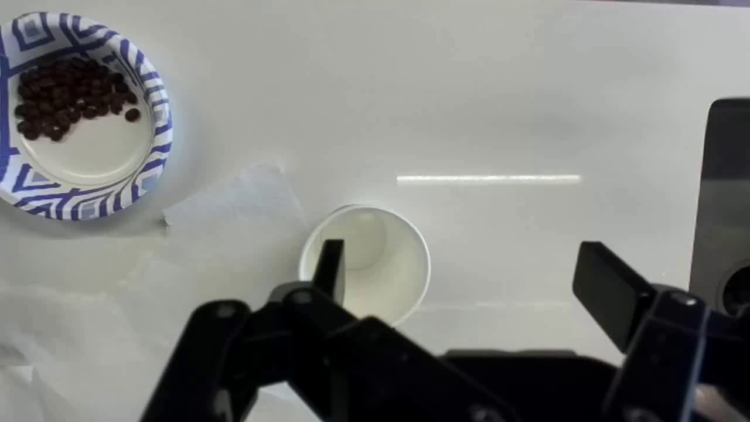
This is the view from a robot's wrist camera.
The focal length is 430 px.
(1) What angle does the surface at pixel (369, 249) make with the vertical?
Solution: approximately 84 deg
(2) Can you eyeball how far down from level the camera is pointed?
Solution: approximately 79 deg
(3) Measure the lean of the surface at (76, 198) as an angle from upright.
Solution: approximately 29 deg
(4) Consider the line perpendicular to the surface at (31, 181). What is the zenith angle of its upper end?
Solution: approximately 61 deg
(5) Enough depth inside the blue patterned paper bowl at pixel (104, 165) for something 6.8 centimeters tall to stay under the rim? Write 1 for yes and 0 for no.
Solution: 0
